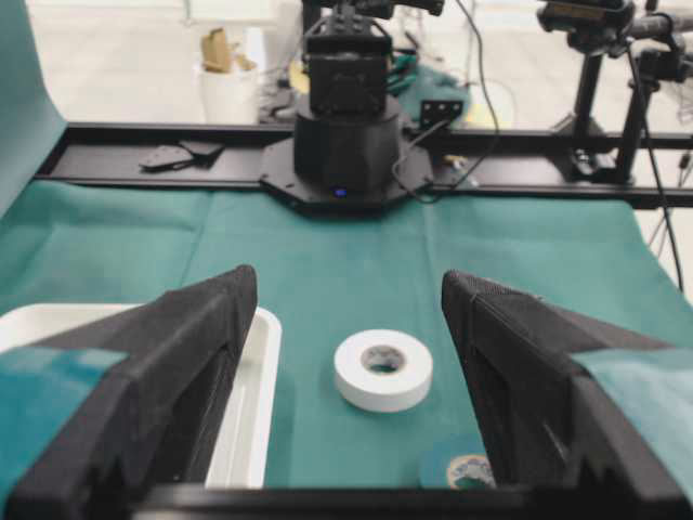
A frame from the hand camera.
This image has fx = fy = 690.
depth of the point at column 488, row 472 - 0.460m.
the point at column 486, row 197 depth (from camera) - 0.827m.
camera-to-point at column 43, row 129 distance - 0.824m.
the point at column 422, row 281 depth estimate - 0.674m.
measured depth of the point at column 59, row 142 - 0.915m.
